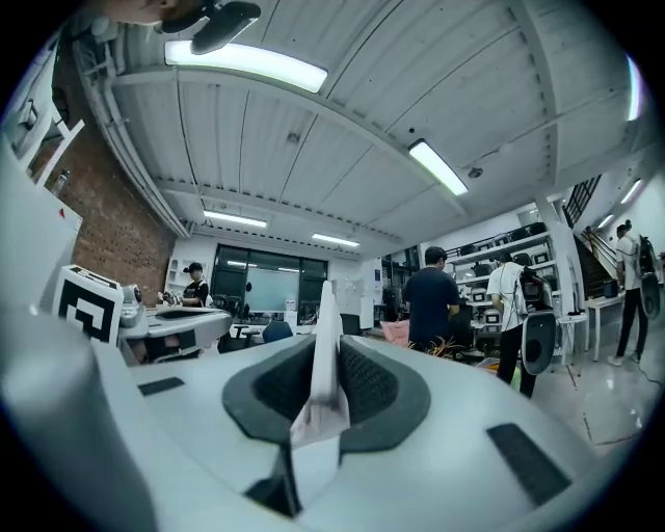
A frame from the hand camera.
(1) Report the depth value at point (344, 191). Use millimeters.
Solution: 2420 mm
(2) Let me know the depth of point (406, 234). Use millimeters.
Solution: 3805 mm
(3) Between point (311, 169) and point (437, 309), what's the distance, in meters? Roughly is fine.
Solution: 2.24 m
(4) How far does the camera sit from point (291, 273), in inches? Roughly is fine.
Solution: 178 in
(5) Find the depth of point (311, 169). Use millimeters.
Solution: 1987 mm
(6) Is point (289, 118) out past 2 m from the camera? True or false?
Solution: False
